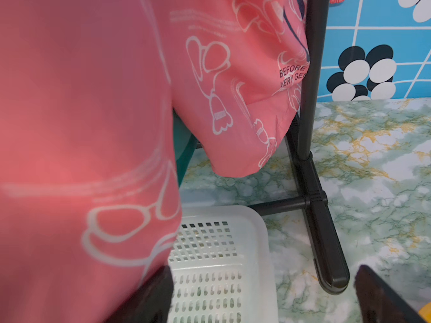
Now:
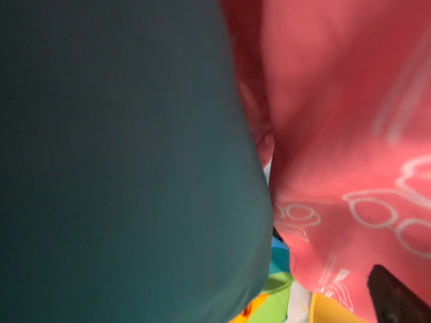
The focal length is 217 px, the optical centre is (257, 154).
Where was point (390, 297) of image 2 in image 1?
on the gripper
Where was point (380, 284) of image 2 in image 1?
on the gripper
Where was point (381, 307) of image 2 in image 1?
on the gripper
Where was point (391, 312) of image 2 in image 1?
on the gripper
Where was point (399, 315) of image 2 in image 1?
on the gripper
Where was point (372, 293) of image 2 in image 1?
on the gripper
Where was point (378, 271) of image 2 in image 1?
on the gripper
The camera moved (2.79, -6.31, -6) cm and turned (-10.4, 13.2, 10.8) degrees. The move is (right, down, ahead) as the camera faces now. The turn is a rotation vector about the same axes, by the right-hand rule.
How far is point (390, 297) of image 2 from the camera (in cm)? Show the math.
Match in image 1: it moves with the camera, so can't triangulate
Estimated depth ≈ 7.6 cm
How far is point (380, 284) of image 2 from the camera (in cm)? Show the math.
Match in image 1: it moves with the camera, so can't triangulate
Estimated depth ≈ 8.3 cm
